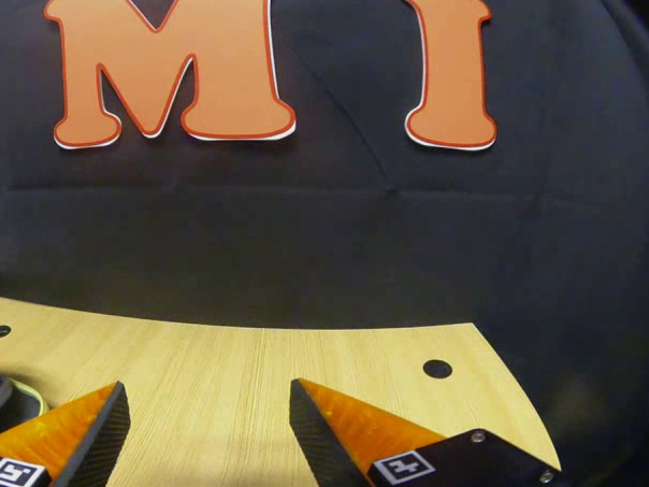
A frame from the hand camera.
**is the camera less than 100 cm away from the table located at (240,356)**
yes

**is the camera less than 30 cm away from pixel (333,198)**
no

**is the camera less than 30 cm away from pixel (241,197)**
no

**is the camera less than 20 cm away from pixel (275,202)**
no

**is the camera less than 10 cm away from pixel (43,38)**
no

